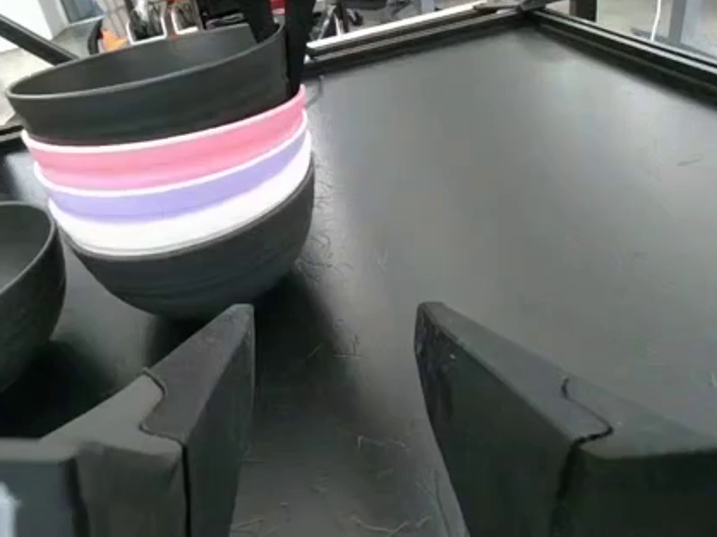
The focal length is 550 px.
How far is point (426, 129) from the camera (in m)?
0.496
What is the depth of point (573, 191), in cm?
36.1
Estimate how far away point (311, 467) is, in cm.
23.8
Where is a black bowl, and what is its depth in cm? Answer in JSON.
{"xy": [160, 90], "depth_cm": 22.3}
